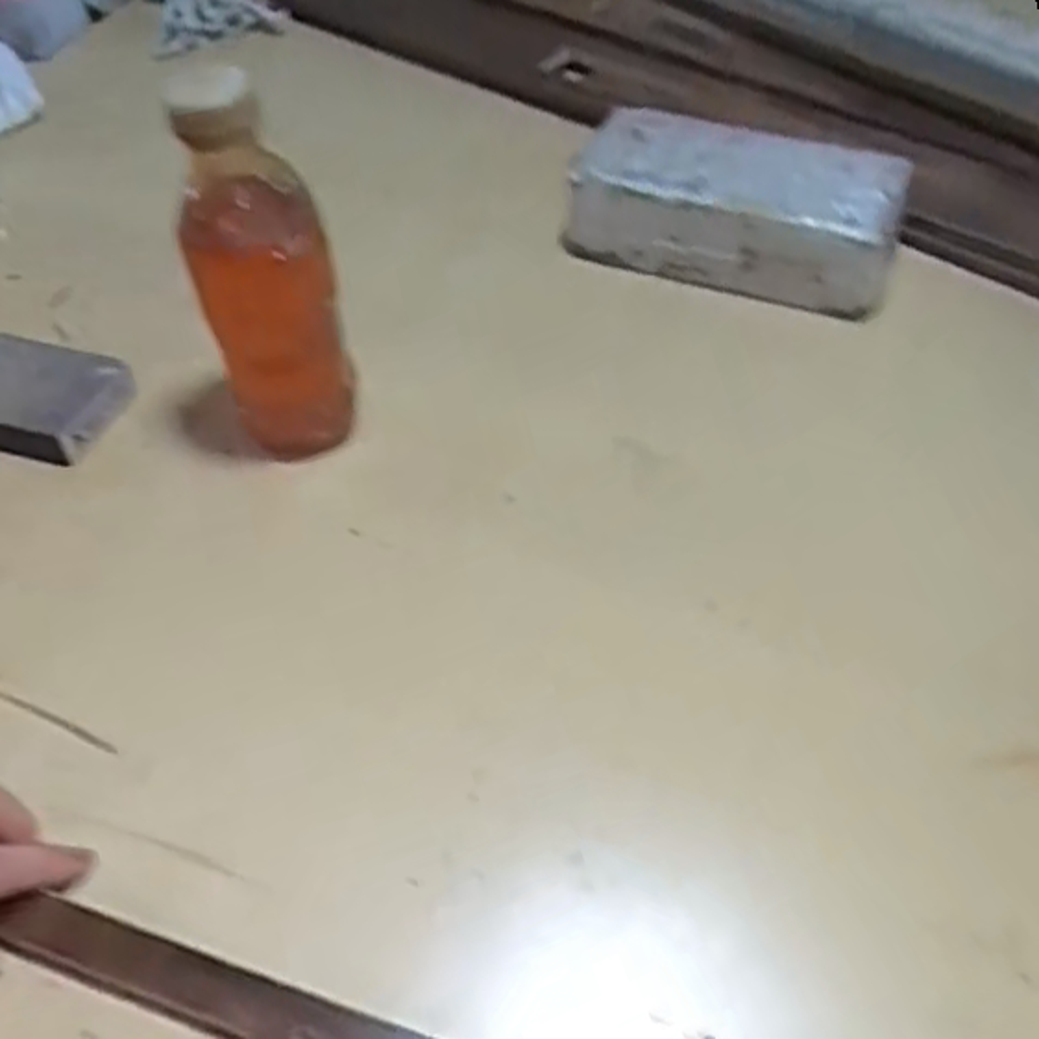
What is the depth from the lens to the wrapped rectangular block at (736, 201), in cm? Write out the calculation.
Edge pixels: (568, 177), (897, 241)
Real size across the line of sight: about 21.9 cm
Apparent size = sqrt((897 - 568)^2 + (241 - 177)^2) = 335 px
Focal length: about 1040 px
Depth = focal length * real size / apparent size = 1040 * 21.9 / 335 = 68.0 cm
